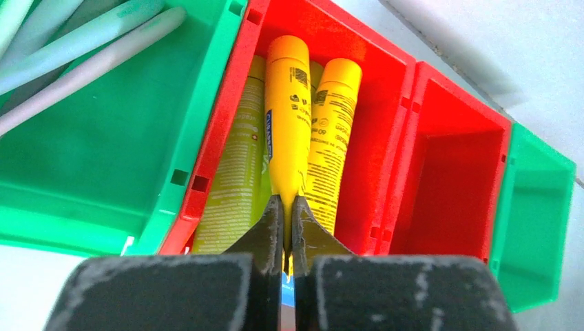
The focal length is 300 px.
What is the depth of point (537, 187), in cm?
32.1
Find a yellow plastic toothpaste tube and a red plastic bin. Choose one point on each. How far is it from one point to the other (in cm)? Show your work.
Yellow plastic toothpaste tube: pixel (286, 63), depth: about 18.0 cm
Red plastic bin: pixel (453, 156), depth: about 28.5 cm
Gap across the image: about 16.7 cm
Depth gap = 28.5 - 18.0 = 10.5 cm
Straight-line distance = sqrt(gap across the image^2 + depth gap^2) = sqrt(16.7^2 + 10.5^2) = 19.7 cm
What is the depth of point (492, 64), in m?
0.34
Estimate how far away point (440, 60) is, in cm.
33.8
